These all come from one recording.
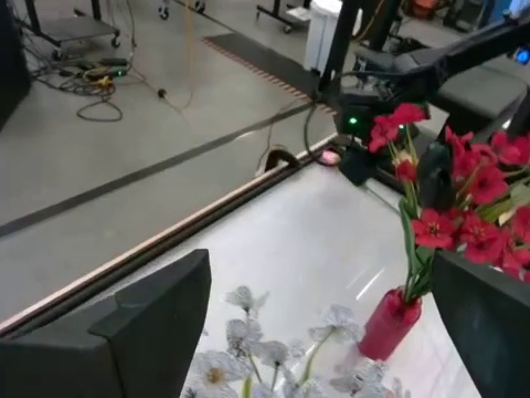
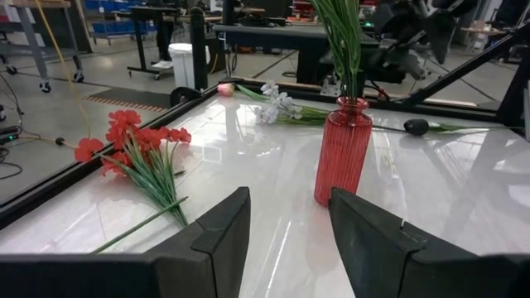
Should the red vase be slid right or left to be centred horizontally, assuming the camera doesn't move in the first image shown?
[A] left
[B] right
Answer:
A
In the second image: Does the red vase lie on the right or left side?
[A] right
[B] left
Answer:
A
